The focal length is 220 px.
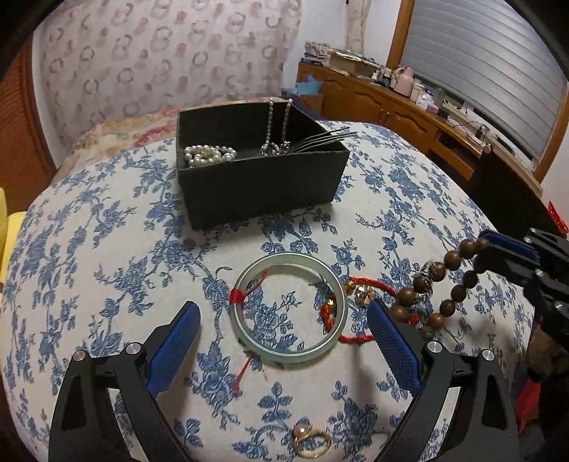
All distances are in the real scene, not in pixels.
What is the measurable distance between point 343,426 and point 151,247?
180 millimetres

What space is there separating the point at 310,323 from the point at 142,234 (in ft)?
0.48

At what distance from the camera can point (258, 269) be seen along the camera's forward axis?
0.482 feet

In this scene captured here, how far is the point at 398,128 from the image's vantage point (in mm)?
1134

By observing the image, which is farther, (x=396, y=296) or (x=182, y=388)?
(x=396, y=296)

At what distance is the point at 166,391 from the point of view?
0.09 m

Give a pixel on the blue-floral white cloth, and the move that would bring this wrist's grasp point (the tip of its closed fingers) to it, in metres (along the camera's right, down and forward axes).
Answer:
(106, 267), offset (-0.139, -0.015, -0.002)

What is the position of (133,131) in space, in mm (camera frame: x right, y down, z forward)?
(-788, -580, 836)

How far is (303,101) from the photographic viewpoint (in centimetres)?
123.5

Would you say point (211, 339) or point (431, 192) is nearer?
point (211, 339)

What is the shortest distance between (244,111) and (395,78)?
1704 mm

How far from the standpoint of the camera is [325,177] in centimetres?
17.1

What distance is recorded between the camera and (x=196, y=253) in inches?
5.90

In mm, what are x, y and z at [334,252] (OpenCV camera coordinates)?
(39, 8, 167)

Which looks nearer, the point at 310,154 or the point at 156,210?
the point at 310,154

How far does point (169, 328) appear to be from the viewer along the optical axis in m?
0.08

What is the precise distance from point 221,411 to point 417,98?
5.654 ft

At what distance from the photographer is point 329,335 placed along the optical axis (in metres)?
0.12
